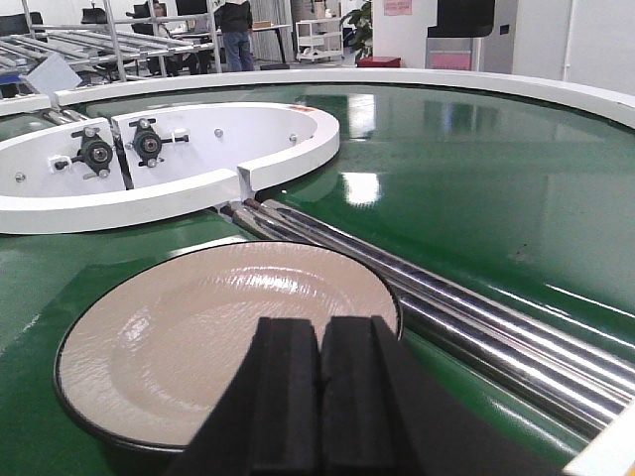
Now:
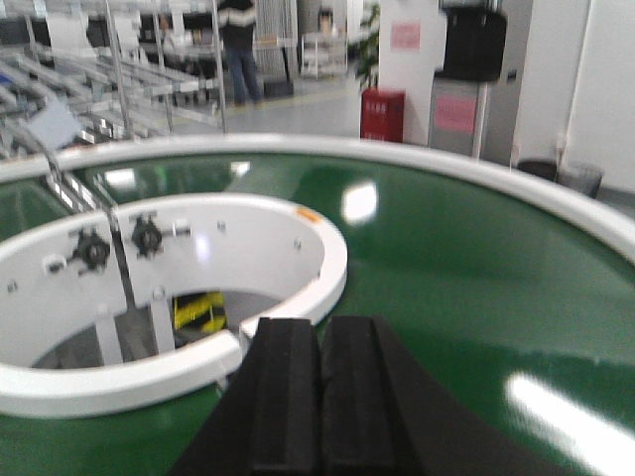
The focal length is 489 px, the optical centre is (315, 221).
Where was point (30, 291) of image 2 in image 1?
[36, 183]
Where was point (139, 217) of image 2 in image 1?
[138, 122]
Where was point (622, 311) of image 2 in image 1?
[613, 150]
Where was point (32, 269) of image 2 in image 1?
[38, 164]
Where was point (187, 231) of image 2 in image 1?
[185, 137]
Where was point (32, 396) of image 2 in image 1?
[41, 215]
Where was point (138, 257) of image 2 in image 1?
[140, 166]
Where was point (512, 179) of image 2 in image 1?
[503, 78]
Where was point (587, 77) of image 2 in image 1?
[580, 23]
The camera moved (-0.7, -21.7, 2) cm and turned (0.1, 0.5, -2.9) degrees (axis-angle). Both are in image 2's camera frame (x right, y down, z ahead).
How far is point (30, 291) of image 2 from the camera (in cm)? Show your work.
Match in image 1: (36, 183)
Lens distortion: small
Without the rotation = (36, 183) rotated by (-0.1, -0.5, 2.9) degrees = (33, 169)
Parallax in y = 169 - 291 = -122 px
Pixels from centre = 169 - 221 = -52 px
Depth = (focal length × move down - pixels from centre × move ahead) / parallax = (489 × (-21.7) - (-52) × 2) / (-122) = (-10611.3 - (-104)) / (-122) = -10507.3 / (-122) = 86.1 cm
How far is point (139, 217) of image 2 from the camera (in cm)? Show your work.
Match in image 1: (138, 122)
Lens distortion: small
Without the rotation = (138, 122) rotated by (-0.1, -0.5, 2.9) degrees = (138, 114)
Parallax in y = 114 - 217 = -103 px
Pixels from centre = 114 - 221 = -107 px
Depth = (focal length × move down - pixels from centre × move ahead) / parallax = (489 × (-21.7) - (-107) × 2) / (-103) = (-10611.3 - (-214)) / (-103) = -10397.3 / (-103) = 100.9 cm
